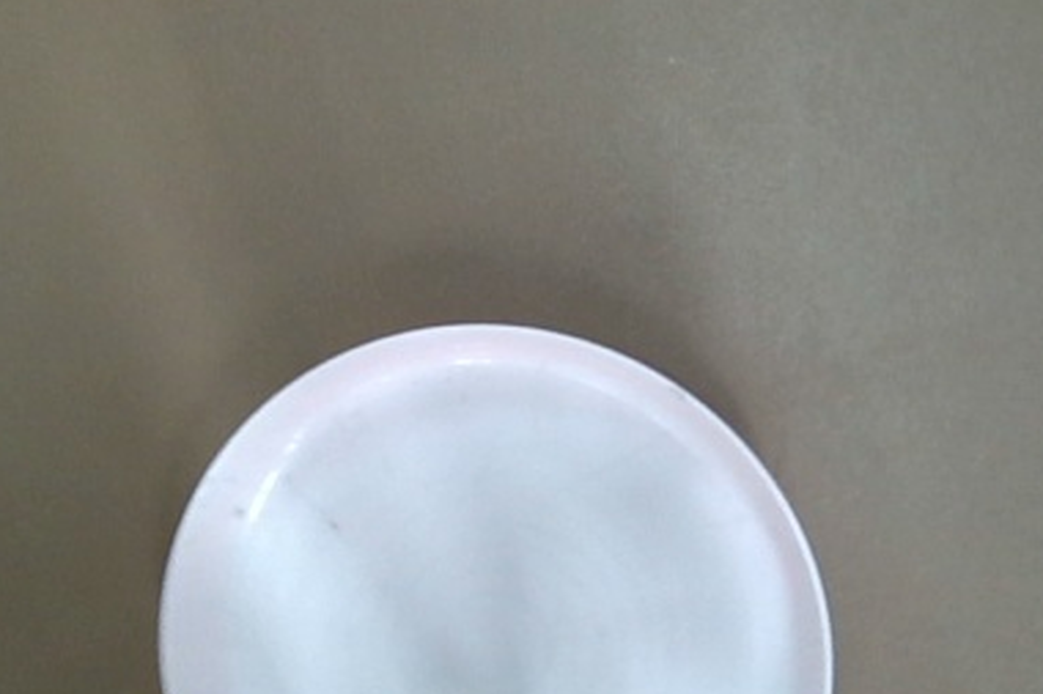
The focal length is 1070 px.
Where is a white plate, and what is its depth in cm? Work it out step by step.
Location: (481, 547)
Endpoints: (167, 581), (822, 598)
Apparent size = sqrt((822 - 167)^2 + (598 - 581)^2) = 655 px
Actual size: about 18.1 cm
Distance = focal length * actual size / apparent size = 1070 * 18.1 / 655 = 29.6 cm
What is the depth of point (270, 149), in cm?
29.7
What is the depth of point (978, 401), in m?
0.284
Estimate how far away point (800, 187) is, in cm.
28.3
